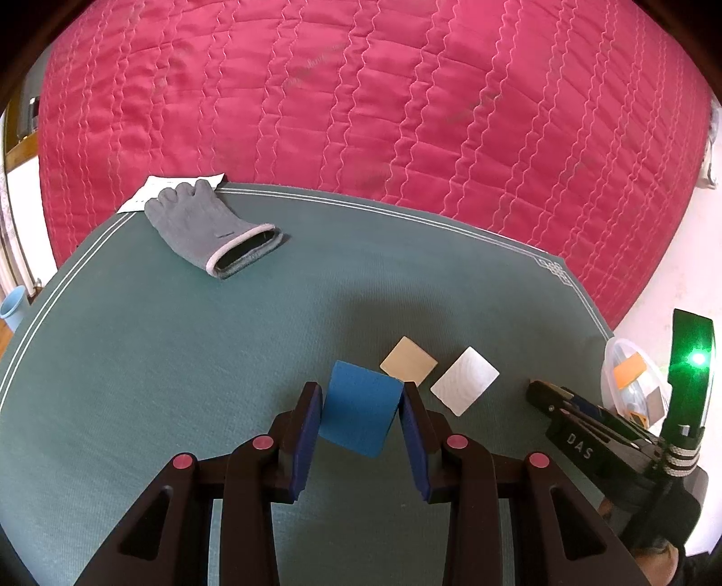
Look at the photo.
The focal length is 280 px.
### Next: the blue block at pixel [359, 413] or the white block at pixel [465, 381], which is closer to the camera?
It looks like the blue block is nearer.

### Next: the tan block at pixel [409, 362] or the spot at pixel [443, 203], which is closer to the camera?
It looks like the tan block at pixel [409, 362] is nearer.

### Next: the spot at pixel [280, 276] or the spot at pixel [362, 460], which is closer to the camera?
It looks like the spot at pixel [362, 460] is nearer.

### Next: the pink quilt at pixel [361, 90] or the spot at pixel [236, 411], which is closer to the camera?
It looks like the spot at pixel [236, 411] is nearer.

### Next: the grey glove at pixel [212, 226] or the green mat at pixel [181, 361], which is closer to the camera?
It looks like the green mat is nearer.

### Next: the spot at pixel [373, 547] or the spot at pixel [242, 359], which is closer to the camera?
It looks like the spot at pixel [373, 547] is nearer.

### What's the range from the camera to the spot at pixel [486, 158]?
I'd say 13.9 in.

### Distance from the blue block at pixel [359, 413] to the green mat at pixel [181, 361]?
My estimate is 5.1 in.

